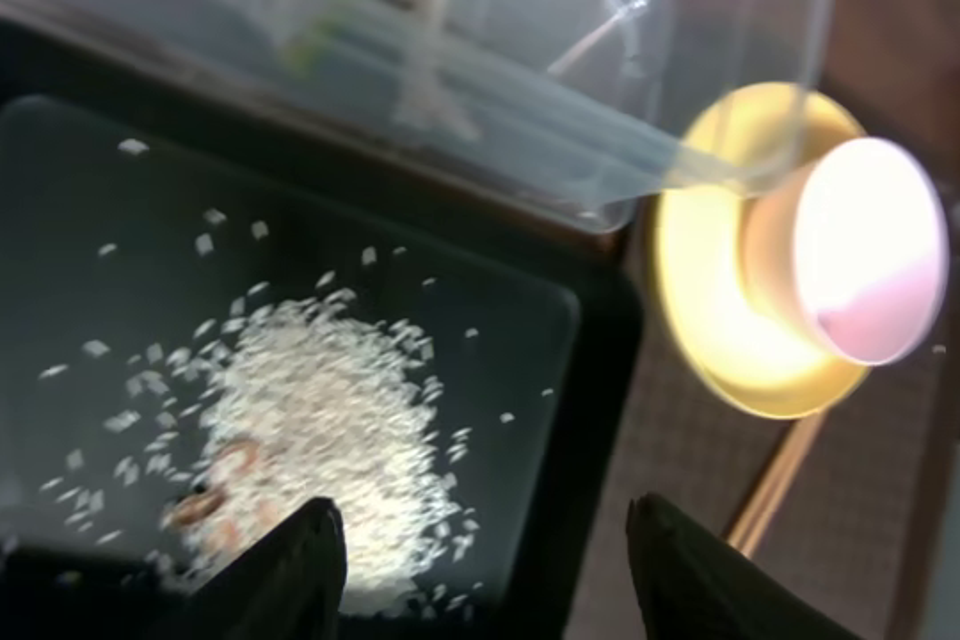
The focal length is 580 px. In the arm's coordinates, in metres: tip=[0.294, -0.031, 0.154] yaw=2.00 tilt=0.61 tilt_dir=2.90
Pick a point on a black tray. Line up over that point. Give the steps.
Black tray: at (32, 192)
Where the gripper would land: (325, 402)
Offset right in the picture ~ -0.102 m
Offset up in the picture ~ 0.077 m
Picture right, in the arm's axes = (cos(yaw), sin(yaw)) = (cos(2.00), sin(2.00)) = (-0.416, 0.909)
Picture up, in the arm's axes = (-sin(yaw), cos(yaw)) = (-0.909, -0.416)
Move = offset right * picture right + offset up * picture up = -0.102 * (-0.416, 0.909) + 0.077 * (-0.909, -0.416) = (-0.028, -0.125) m
Goal = tip + move = (0.294, -0.031) + (-0.028, -0.125) = (0.266, -0.156) m
Distance to move = sqrt((-0.028)**2 + (-0.125)**2) = 0.128 m
Already lined up (within 0.02 m)? 0.128 >= 0.02, so no
